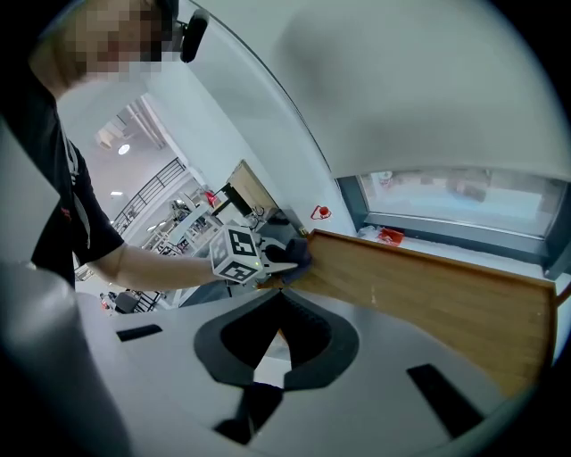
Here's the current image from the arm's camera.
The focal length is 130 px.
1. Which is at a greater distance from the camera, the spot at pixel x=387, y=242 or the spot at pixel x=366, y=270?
spot at pixel x=387, y=242
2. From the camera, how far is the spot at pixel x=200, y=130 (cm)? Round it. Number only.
58
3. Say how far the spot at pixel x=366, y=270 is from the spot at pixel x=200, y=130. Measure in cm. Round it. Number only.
95
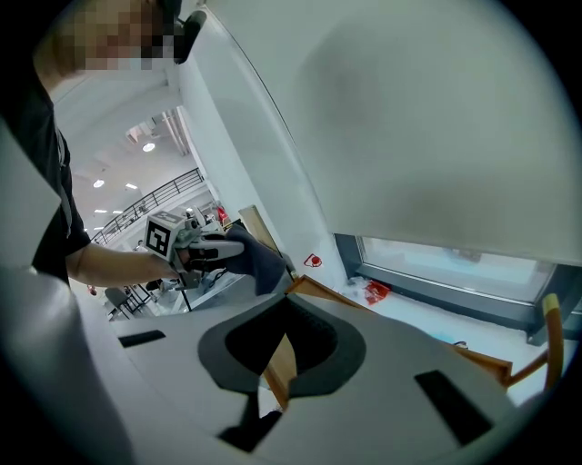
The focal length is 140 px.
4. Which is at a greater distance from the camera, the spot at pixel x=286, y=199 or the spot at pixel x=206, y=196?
spot at pixel x=206, y=196
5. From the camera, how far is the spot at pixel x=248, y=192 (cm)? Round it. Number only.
56
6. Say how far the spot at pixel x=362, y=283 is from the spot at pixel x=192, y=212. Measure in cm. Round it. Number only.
238
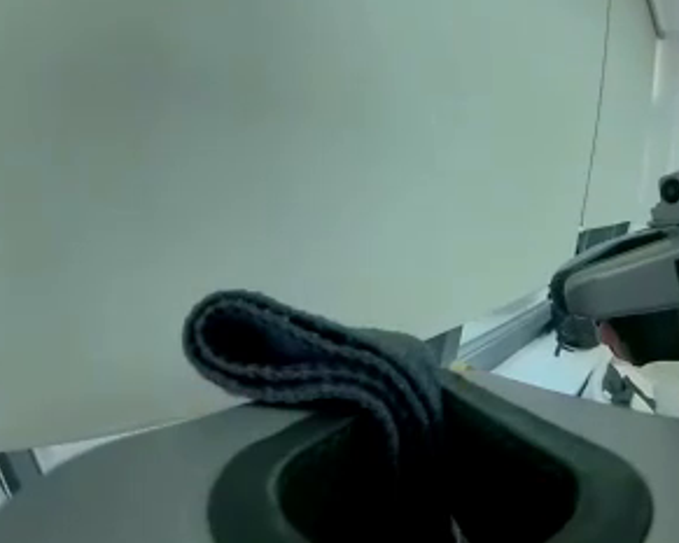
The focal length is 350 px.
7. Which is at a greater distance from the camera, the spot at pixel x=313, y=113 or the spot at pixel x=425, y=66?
spot at pixel x=425, y=66
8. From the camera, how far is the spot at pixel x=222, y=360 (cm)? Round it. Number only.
10
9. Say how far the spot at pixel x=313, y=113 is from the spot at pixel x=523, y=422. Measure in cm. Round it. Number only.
46
